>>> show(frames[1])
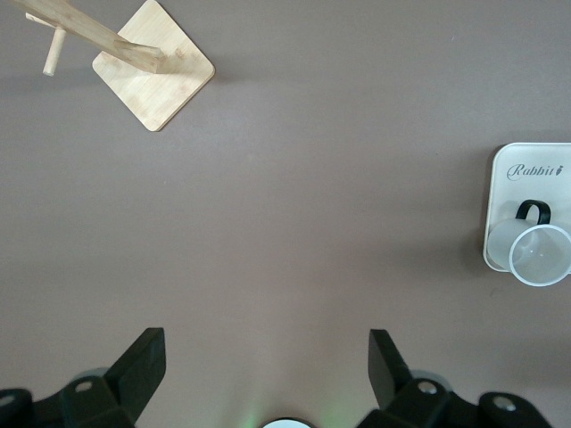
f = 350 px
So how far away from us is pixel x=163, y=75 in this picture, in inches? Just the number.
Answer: 23.4
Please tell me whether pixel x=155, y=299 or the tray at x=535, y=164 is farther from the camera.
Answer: pixel x=155, y=299
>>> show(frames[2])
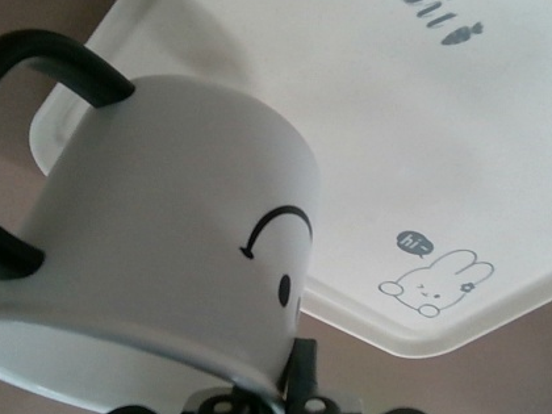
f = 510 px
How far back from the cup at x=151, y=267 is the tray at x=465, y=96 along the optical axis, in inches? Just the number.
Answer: 4.6
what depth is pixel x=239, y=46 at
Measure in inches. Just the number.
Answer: 8.2
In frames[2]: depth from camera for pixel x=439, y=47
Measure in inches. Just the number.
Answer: 8.2
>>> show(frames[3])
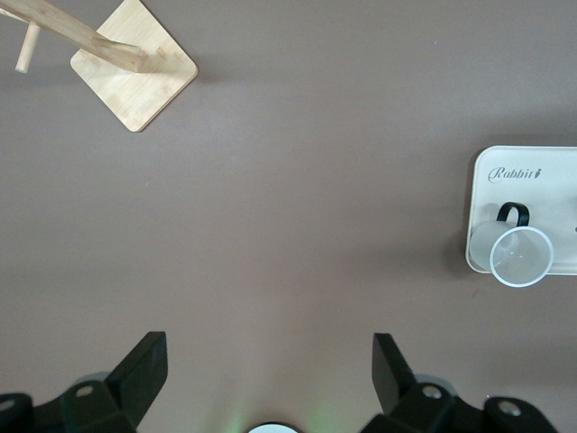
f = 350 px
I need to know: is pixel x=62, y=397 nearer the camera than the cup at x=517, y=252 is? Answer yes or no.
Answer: yes
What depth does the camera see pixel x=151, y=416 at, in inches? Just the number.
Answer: 27.7
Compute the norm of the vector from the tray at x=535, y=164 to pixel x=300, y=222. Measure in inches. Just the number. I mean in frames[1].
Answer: 16.1
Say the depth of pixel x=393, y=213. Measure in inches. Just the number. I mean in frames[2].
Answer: 11.0
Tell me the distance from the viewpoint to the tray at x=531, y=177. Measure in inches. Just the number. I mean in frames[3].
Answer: 23.3
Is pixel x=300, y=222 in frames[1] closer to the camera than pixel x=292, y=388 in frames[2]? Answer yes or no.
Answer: no
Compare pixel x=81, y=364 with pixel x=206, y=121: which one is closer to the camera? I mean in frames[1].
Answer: pixel x=206, y=121
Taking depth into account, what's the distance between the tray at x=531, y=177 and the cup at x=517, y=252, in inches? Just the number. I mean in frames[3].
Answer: 5.1
